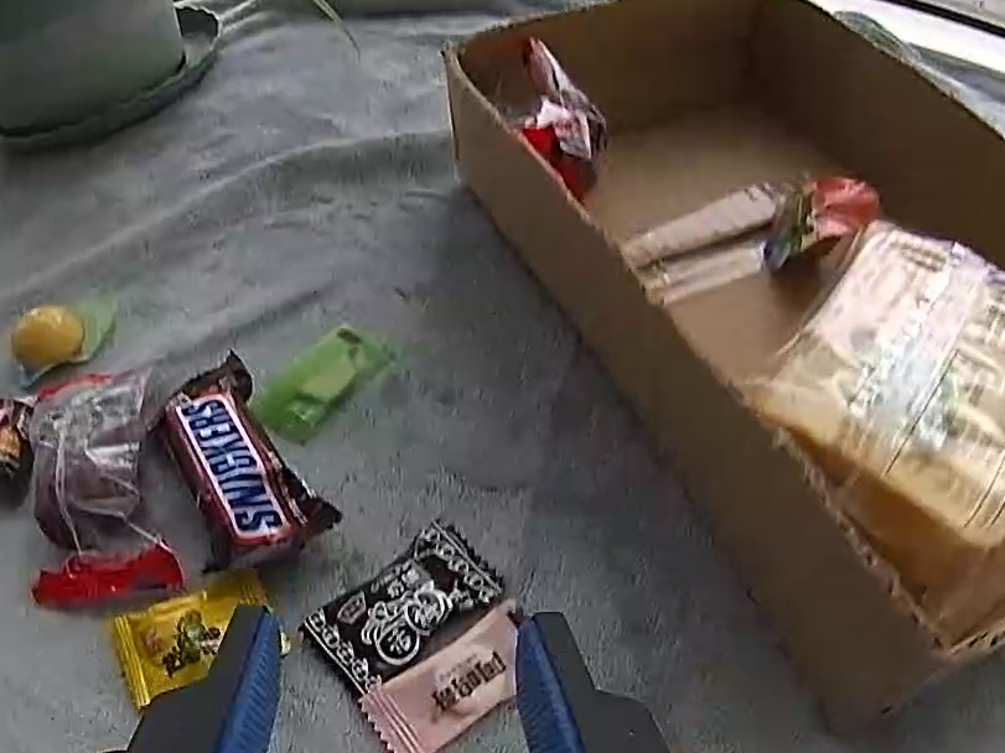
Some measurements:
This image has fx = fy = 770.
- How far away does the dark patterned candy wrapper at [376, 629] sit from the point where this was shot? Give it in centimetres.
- Approximately 19.3 centimetres.
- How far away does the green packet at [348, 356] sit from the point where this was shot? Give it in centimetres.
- Approximately 25.1 centimetres.
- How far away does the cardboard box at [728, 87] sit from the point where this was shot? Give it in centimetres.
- Approximately 29.6 centimetres.
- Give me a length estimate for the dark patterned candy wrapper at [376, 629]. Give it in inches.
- Approximately 1.9 inches.
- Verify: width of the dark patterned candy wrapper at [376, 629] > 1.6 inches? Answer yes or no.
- No.
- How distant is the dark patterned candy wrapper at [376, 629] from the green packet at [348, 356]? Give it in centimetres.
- Approximately 9.7 centimetres.
